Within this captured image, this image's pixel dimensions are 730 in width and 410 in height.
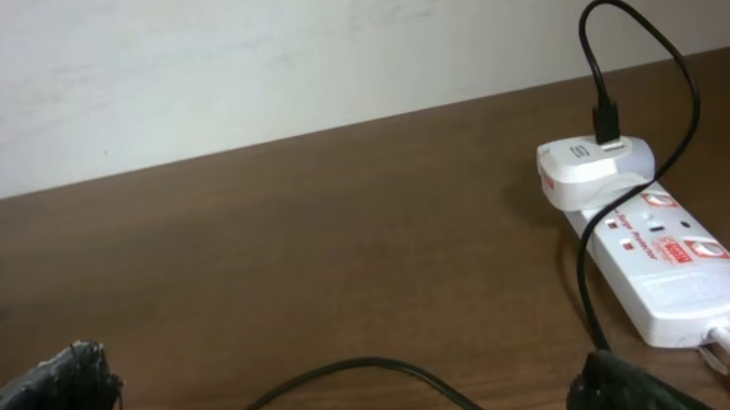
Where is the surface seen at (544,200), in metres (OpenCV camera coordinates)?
(0.148, -0.004, 0.410)

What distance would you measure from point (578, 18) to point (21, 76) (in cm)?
67.3

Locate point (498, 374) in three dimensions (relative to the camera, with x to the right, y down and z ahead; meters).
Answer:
(0.075, 0.095, 0.282)

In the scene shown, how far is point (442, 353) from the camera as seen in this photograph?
30.3cm

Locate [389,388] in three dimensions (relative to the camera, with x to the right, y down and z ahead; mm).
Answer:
(14, 106, 289)

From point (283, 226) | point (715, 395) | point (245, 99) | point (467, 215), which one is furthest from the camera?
point (245, 99)

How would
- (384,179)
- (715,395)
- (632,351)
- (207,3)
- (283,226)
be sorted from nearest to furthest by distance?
(715,395), (632,351), (283,226), (384,179), (207,3)

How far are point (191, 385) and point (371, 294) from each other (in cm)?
13.5

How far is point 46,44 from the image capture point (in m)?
0.562

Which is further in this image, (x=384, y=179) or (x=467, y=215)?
(x=384, y=179)

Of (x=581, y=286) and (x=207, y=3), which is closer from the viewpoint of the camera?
(x=581, y=286)

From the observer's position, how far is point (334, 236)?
427mm

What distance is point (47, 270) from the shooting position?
1.575 feet

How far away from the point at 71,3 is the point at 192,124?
0.189 meters

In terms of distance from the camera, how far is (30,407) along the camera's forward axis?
2.78 inches

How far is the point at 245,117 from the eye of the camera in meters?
0.619

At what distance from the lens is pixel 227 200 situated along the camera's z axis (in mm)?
526

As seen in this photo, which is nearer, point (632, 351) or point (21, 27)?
point (632, 351)

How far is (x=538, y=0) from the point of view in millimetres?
558

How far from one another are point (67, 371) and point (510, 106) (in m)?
0.559

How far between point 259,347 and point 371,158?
26.4 cm

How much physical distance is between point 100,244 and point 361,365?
13.48 inches

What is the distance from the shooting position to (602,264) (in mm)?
320
